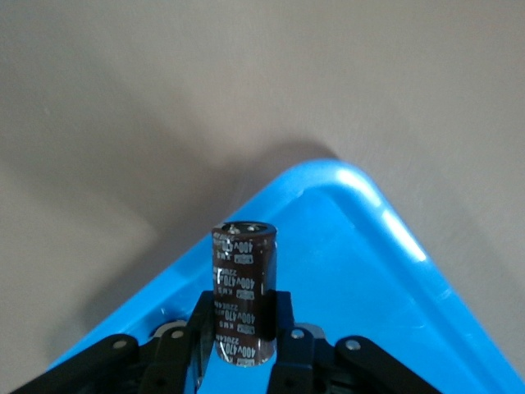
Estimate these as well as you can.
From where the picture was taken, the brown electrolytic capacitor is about 13.2 cm away.
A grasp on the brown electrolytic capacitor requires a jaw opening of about 2.5 cm.
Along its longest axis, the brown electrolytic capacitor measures 6.3 cm.
